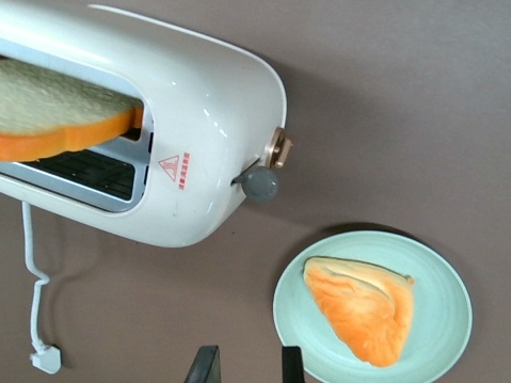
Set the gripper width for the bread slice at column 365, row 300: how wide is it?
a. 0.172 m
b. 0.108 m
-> b
